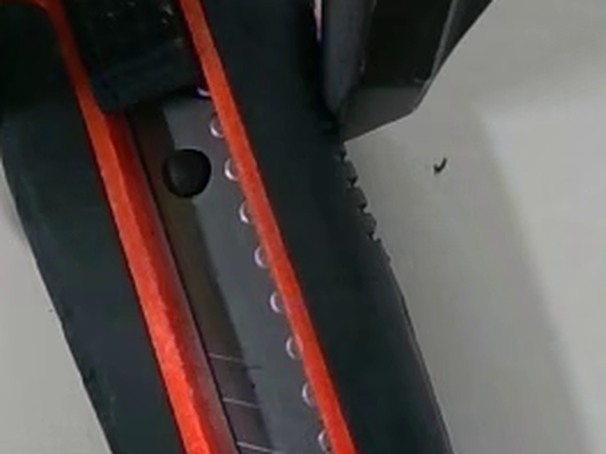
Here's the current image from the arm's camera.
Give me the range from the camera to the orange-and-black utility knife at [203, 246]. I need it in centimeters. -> 9.1 cm
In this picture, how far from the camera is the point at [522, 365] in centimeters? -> 9.9 cm
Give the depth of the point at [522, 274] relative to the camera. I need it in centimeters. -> 9.9 cm
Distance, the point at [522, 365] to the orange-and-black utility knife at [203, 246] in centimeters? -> 3.6 cm
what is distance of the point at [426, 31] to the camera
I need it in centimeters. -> 7.6 cm
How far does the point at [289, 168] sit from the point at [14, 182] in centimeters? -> 3.0 cm
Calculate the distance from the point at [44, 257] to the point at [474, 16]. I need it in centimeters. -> 5.0 cm
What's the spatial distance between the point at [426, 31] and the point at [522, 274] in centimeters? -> 3.4 cm
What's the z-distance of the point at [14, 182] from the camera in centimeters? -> 9.5 cm
